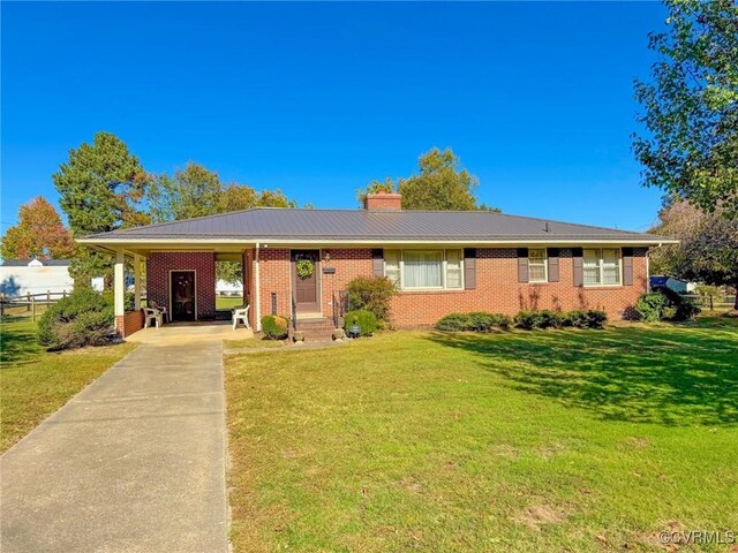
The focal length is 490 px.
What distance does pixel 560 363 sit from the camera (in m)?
8.52

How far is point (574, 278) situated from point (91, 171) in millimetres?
30520

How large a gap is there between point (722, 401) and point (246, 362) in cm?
750

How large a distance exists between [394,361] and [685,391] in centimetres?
455

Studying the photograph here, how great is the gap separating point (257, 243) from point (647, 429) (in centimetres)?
1058

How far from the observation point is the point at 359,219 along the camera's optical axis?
675 inches

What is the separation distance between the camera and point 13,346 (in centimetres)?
1187

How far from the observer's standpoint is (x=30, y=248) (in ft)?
165

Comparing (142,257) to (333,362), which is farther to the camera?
(142,257)

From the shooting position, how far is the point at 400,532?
299cm

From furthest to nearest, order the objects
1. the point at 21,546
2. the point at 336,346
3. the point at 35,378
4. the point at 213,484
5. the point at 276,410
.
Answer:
the point at 336,346 → the point at 35,378 → the point at 276,410 → the point at 213,484 → the point at 21,546

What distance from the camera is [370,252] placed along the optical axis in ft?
48.0

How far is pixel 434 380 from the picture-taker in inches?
286

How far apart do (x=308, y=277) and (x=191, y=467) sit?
10.3 meters

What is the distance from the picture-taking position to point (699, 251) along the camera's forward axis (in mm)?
18047

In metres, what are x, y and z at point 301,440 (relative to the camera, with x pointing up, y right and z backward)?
(-1.61, -0.66, -4.75)

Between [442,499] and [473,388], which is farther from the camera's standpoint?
[473,388]

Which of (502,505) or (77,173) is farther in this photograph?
(77,173)

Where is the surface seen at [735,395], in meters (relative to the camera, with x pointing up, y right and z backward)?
(-1.49, 4.56, -6.05)

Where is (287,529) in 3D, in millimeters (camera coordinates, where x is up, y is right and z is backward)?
(-1594, -512, -3059)

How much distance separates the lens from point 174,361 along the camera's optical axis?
31.2 feet

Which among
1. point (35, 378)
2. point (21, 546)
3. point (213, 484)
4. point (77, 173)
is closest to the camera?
point (21, 546)

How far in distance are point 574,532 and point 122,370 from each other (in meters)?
8.01
